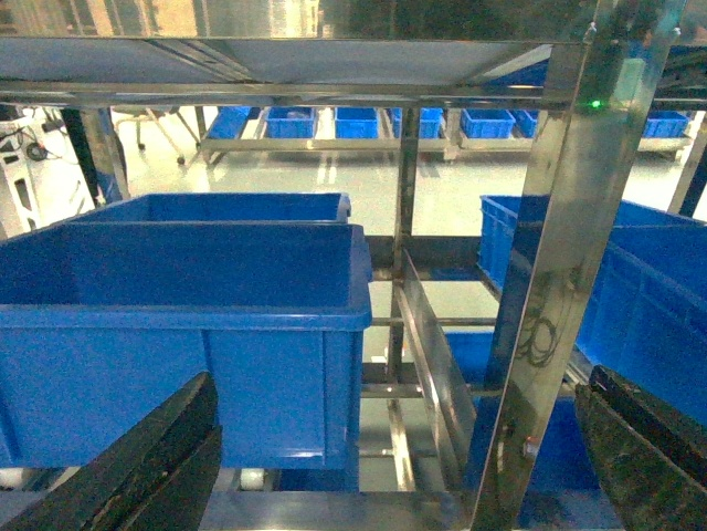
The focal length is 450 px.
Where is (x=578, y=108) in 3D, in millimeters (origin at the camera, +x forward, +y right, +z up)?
(206, 99, 78)

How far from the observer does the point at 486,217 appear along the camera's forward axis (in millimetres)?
1003

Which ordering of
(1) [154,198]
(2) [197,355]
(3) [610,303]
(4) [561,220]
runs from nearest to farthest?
1. (4) [561,220]
2. (2) [197,355]
3. (3) [610,303]
4. (1) [154,198]

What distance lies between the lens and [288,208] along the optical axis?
3.323 ft

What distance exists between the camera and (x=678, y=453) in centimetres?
7.6

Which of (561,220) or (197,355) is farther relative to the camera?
(197,355)

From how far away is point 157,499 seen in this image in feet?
0.261

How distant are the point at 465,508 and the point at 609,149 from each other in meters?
0.313

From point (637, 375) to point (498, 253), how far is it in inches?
18.13

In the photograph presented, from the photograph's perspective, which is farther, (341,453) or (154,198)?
(154,198)

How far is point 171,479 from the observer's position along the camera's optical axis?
0.274ft

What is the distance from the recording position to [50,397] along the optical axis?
0.405 meters

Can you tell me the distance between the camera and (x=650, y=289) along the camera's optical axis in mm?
473

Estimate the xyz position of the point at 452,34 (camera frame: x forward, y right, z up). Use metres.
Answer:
(0.196, 0.039, 0.107)

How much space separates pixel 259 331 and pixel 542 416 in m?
0.229

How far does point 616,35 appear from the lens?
0.190m

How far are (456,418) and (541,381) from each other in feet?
0.785

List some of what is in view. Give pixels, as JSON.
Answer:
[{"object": "shelf", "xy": [563, 278]}]
